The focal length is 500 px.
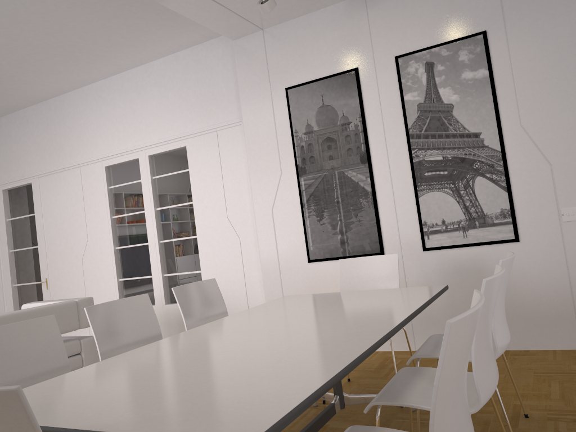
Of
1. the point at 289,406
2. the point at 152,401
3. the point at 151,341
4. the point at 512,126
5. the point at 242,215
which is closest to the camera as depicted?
the point at 289,406

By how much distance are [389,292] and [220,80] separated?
3442 mm

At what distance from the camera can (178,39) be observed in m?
5.58

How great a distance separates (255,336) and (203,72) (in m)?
4.12

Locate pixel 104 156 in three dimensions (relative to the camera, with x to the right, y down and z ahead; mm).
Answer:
(-2369, -633, 6452)

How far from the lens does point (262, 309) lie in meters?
3.22

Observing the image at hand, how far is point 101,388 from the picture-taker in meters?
1.75

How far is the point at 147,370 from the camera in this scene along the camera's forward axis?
6.32 ft

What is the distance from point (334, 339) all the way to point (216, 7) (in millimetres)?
3549

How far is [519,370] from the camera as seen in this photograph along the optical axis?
11.7 ft

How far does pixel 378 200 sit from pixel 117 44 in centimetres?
333

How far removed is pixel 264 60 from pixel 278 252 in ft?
6.55

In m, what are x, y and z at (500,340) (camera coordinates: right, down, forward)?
(1.03, 0.65, 2.41)

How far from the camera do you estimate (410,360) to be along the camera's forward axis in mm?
2557

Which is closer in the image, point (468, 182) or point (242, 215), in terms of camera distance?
point (468, 182)

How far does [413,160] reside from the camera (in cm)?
445

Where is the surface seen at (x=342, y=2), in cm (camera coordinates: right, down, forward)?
(52, -194, 477)

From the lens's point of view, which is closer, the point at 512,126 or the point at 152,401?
the point at 152,401

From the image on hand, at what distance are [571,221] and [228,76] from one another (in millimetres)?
3701

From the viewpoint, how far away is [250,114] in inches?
207

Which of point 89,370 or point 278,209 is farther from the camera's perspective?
point 278,209

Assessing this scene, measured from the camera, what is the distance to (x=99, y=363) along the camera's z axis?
219 centimetres

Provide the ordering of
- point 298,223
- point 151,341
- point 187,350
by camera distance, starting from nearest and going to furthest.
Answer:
point 187,350, point 151,341, point 298,223
